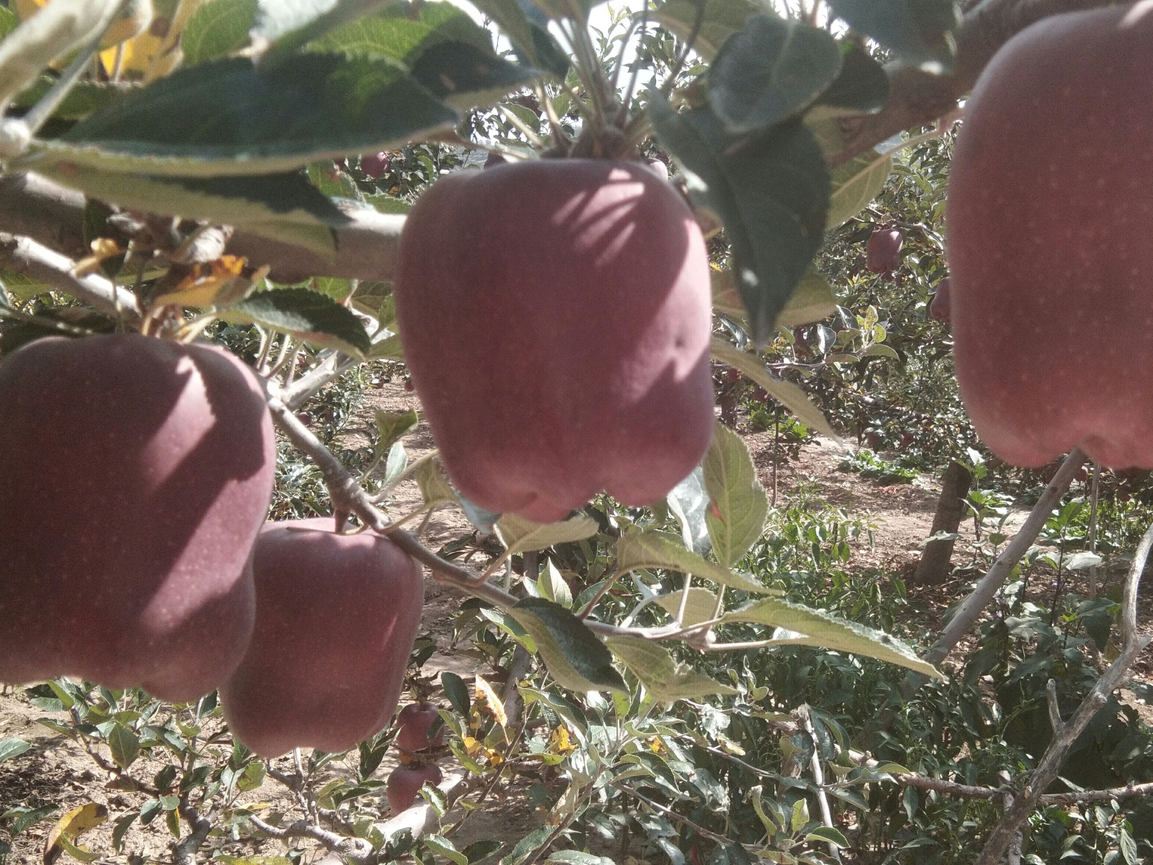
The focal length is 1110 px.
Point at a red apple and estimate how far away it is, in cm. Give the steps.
Pixel: (112, 516)
Opposite edges: (78, 676), (152, 341)
Size in the image = sqrt((152 - 78)^2 + (676 - 341)^2) = 343 px
Physical size: about 9.2 cm
Distance = focal length * physical size / size in the image = 1110 * 9.2 / 343 = 29.8 cm
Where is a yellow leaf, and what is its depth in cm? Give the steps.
Pixel: (204, 284)
Opposite edges: (155, 305), (244, 259)
Size in the image = sqrt((244 - 155)^2 + (305 - 259)^2) = 100 px
Physical size: about 2.5 cm
Distance = focal length * physical size / size in the image = 1110 * 2.5 / 100 = 27.8 cm
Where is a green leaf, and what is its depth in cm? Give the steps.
Pixel: (255, 119)
Opposite edges: (34, 143), (452, 109)
Size in the image = sqrt((452 - 34)^2 + (143 - 109)^2) = 419 px
Physical size: about 7.6 cm
Distance = focal length * physical size / size in the image = 1110 * 7.6 / 419 = 20.1 cm
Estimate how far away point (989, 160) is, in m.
0.26
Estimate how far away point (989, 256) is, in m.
0.26
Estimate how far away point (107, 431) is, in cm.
29.2
